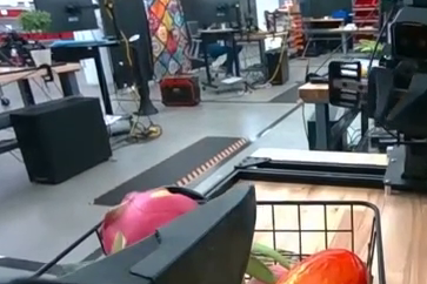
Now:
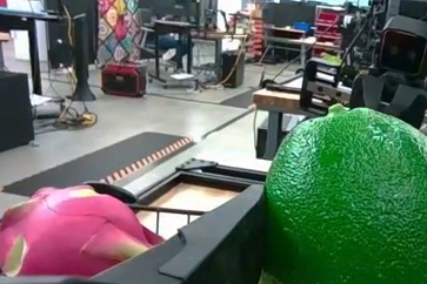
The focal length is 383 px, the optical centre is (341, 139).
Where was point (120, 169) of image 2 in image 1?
[188, 174]
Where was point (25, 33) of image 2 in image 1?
[92, 60]
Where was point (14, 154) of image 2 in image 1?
[98, 170]
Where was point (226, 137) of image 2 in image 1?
[279, 133]
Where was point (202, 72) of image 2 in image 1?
[250, 73]
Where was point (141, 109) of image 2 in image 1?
[199, 116]
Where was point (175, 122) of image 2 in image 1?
[231, 124]
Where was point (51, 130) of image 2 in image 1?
[124, 145]
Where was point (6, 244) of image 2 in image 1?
[110, 239]
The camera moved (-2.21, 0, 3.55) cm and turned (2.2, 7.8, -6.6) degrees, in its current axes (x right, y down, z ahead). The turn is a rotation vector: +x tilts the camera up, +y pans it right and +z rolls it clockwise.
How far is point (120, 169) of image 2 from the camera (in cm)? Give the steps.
Same point in image 1: (188, 174)
Lens distortion: small
Corrected for the turn = (188, 174) rotated by (-2.2, -7.8, 6.6) degrees = (119, 170)
Shift in x = 119 - 120 = -1 px, too small to triangulate
Depth ≈ 269.3 cm
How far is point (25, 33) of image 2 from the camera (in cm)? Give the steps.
Same point in image 1: (92, 60)
Lens distortion: too large to triangulate
Depth ≈ 341.8 cm
